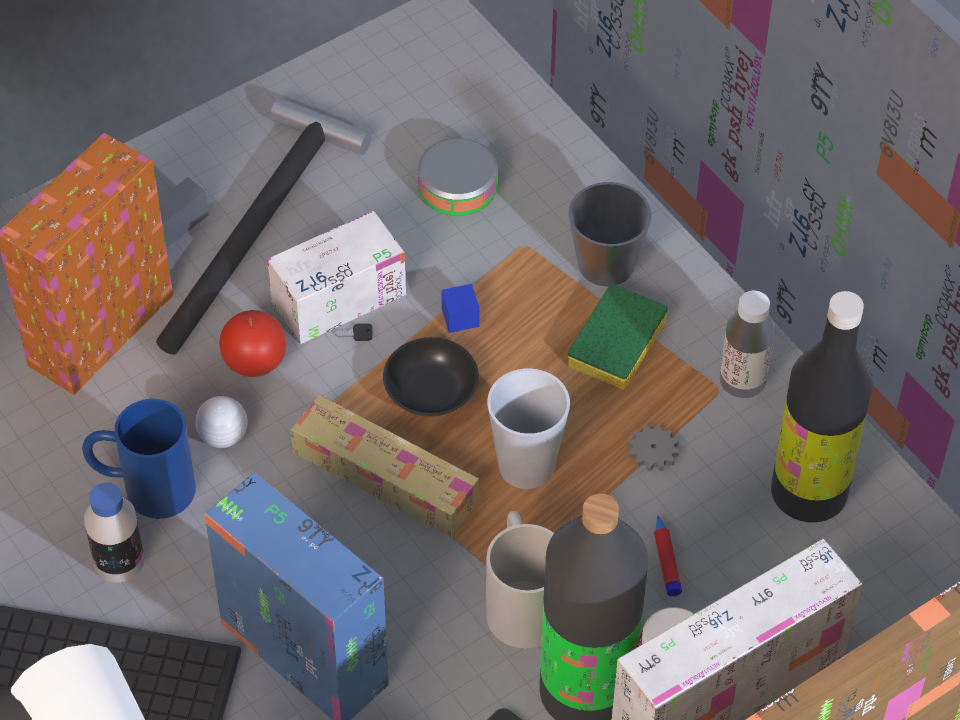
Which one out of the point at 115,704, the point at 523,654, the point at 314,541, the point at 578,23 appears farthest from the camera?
the point at 578,23

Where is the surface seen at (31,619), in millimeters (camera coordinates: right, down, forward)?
(-421, 244, 2398)

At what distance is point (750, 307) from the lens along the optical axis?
247.5 cm

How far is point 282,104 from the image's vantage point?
9.054 ft

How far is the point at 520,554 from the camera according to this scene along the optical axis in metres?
2.396

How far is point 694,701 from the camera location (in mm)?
2094

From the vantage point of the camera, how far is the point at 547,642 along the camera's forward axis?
226.5 centimetres

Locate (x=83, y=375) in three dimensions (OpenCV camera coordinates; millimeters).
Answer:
(-398, 16, 2562)

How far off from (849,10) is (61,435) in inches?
34.93

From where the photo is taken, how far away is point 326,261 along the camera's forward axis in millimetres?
2575

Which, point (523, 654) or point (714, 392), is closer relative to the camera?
point (523, 654)

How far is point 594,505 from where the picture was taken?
6.966 ft

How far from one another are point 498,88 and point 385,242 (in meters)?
0.307

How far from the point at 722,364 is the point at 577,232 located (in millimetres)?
199

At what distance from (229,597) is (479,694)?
0.249m

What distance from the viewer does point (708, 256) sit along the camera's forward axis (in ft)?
8.772

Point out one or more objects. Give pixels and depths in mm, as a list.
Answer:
- gear [653, 448]: 2521 mm

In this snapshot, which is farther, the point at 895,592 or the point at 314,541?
the point at 895,592
